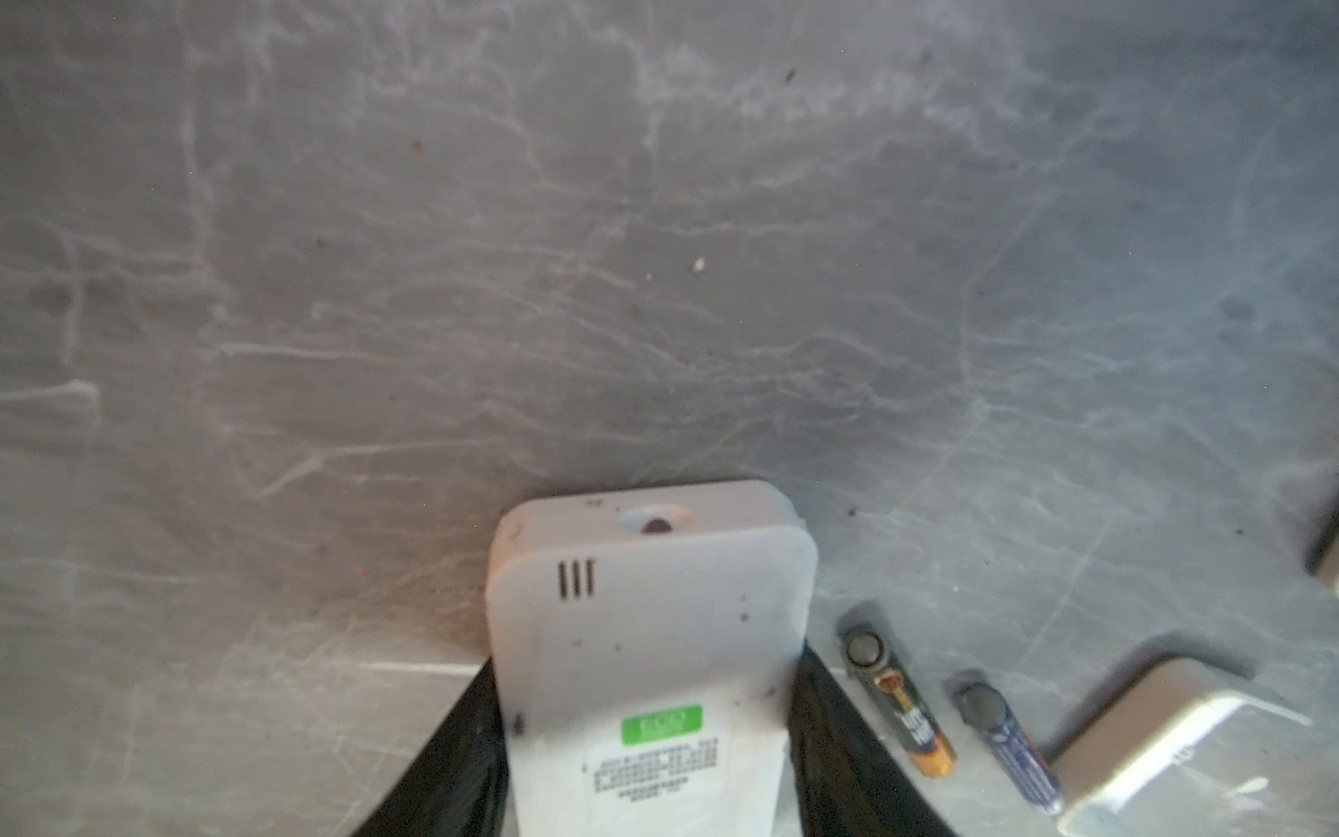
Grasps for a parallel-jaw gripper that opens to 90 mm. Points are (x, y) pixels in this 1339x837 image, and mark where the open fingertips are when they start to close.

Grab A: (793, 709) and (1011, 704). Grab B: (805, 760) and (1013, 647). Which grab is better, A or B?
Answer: B

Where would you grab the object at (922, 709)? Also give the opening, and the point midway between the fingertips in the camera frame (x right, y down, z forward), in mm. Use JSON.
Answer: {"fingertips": [[856, 721], [941, 672]], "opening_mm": 23, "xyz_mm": [59, 64, 112]}

